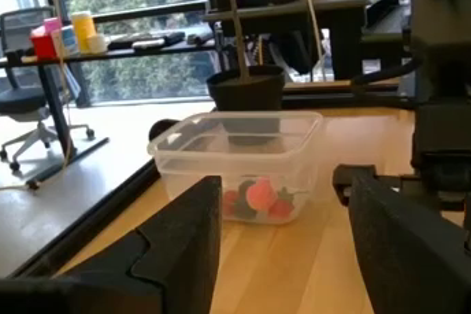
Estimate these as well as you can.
offset fingertips→the box near (259, 198), gripper frame, all three axes
Round it. Tell me briefly.
Shift 0 inches left, 7 inches down and 11 inches forward.

